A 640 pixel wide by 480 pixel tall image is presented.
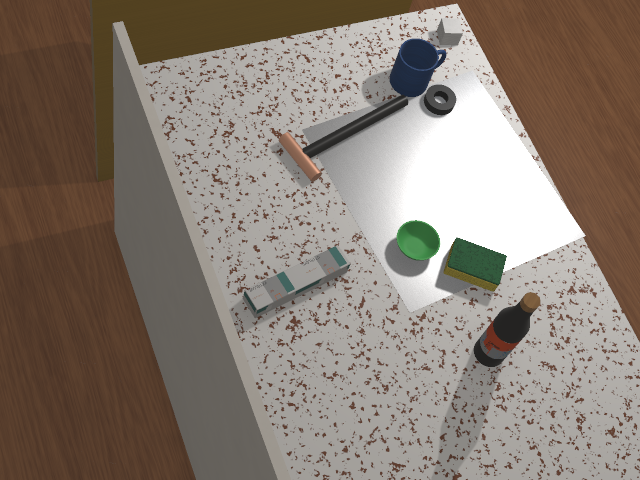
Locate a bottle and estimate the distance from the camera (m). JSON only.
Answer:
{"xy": [506, 331], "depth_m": 1.784}

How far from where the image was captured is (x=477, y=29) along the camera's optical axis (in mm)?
3246

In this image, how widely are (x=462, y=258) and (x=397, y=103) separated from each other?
0.38 metres

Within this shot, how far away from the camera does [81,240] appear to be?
2.67 meters

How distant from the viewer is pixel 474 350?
1913mm

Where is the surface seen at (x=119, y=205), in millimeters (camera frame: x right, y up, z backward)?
(-486, 84, -2491)

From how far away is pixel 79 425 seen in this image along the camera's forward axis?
7.997 feet

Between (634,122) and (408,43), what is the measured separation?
4.274 ft

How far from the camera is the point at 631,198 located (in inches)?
119.44

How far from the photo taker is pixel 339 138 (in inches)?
81.41

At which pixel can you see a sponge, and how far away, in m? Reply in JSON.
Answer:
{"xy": [475, 264], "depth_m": 1.965}

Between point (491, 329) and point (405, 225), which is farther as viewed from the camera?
point (405, 225)

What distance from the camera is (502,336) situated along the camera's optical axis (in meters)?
1.80

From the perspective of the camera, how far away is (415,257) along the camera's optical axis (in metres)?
1.98

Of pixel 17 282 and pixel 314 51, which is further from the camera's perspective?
pixel 17 282

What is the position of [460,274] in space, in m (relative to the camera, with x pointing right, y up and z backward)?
(0.269, -0.066, -1.966)

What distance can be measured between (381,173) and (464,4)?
140.7cm

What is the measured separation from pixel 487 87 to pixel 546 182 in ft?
0.83

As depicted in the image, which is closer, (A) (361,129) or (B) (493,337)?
(B) (493,337)
